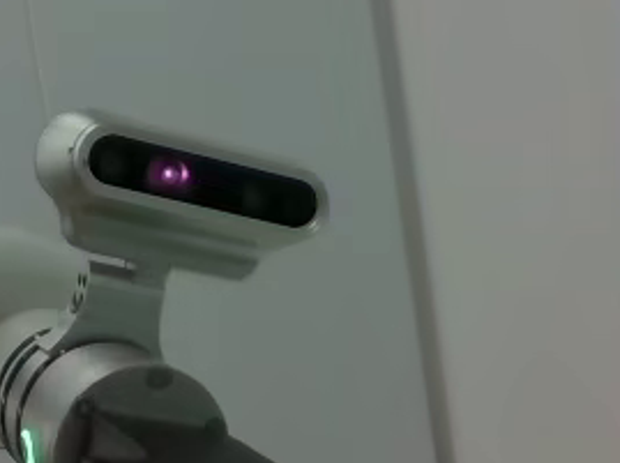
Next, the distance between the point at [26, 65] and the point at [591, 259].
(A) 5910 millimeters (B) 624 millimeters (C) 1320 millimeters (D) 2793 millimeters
(B) 624 millimeters
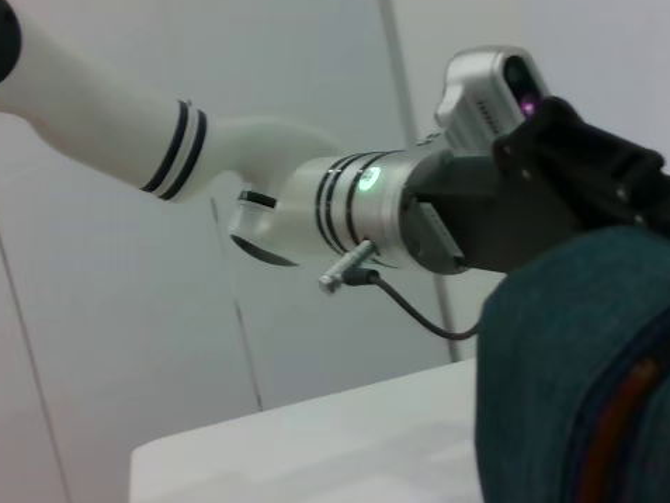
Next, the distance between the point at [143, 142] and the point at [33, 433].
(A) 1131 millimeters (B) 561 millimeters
(A) 1131 millimeters
